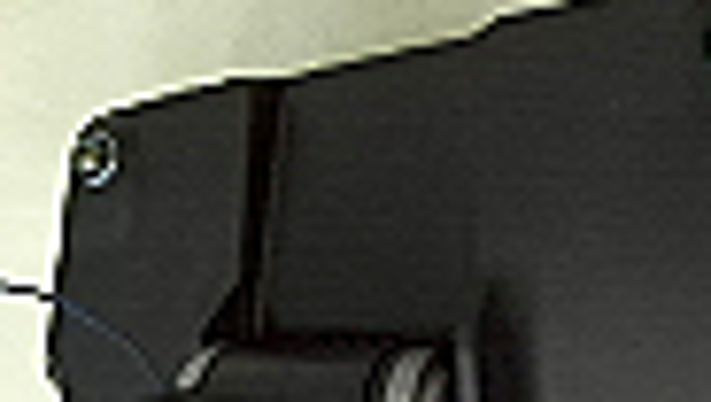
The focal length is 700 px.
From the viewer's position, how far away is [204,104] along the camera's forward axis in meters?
0.632

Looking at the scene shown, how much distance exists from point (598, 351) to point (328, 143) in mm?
278

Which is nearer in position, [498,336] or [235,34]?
[498,336]

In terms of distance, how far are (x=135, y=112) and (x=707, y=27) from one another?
47.8 centimetres

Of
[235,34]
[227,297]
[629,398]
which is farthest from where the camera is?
[235,34]

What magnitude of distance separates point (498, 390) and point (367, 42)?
52.9cm

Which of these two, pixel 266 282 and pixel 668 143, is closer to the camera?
pixel 668 143

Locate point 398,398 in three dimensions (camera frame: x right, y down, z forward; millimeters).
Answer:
(22, 110, 395)

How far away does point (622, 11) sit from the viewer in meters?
0.481

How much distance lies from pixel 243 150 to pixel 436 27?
13.53 inches

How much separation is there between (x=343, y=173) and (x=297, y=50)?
362 millimetres

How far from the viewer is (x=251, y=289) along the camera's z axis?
0.575 meters

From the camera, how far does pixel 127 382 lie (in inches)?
23.49

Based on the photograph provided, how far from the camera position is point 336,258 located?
570 millimetres

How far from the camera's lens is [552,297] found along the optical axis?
454mm

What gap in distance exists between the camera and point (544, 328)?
45.1cm

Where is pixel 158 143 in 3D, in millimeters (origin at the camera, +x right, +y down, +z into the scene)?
(-187, -55, 646)

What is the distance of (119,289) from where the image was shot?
2.050 feet

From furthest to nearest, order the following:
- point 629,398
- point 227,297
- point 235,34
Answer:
point 235,34
point 227,297
point 629,398

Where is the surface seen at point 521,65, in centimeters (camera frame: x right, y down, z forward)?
(11.1, -9.2, 49.6)

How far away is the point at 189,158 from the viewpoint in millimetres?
624

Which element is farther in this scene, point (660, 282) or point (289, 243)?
point (289, 243)

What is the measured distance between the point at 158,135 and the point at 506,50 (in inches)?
12.89
